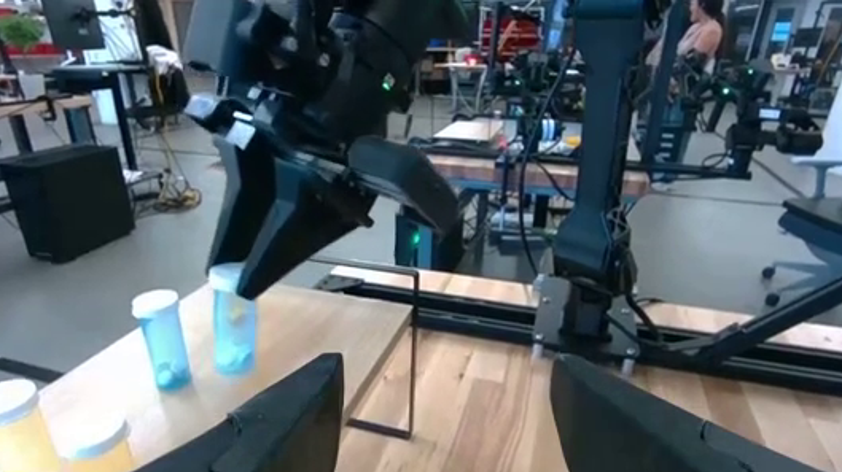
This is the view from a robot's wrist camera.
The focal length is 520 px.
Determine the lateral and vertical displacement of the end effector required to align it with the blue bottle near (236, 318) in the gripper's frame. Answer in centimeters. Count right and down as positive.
[-11, 6]
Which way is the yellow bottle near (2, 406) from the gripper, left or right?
left
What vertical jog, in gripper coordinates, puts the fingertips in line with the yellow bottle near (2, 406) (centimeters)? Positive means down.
7
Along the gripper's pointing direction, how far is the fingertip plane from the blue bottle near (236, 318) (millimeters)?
184
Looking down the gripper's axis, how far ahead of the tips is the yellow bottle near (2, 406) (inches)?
4
